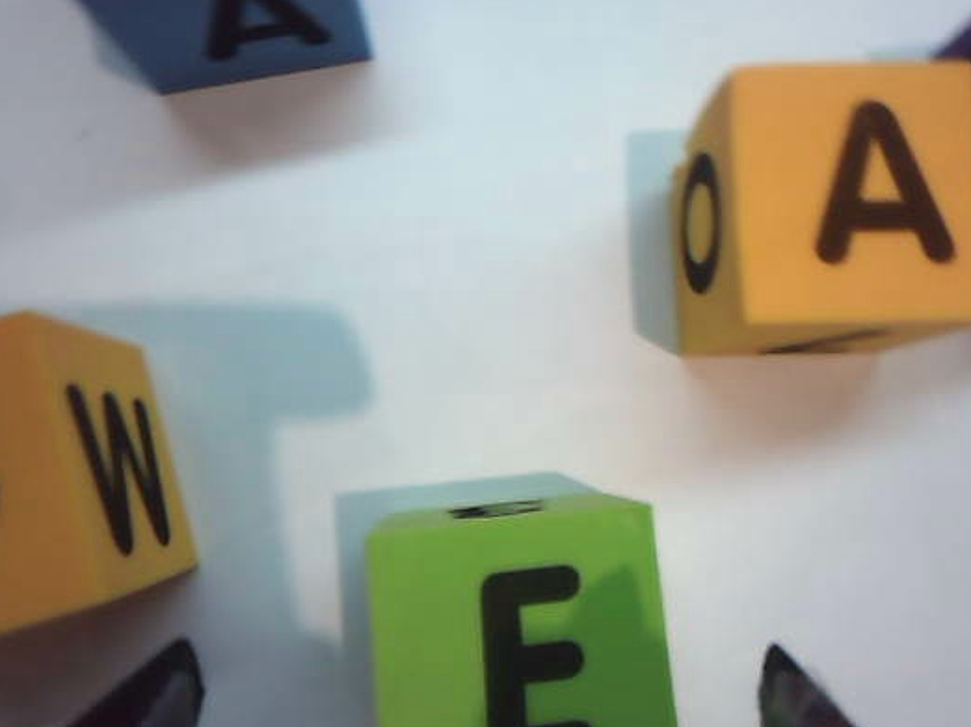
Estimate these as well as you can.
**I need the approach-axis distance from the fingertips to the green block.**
About 3.5 cm along the axis.

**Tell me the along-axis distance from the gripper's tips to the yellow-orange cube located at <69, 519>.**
Looks like 3.9 cm.

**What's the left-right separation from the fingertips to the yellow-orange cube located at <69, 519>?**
6.9 cm left, approximately.

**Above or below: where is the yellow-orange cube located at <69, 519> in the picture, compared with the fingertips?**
The yellow-orange cube located at <69, 519> appears above the fingertips in the picture.

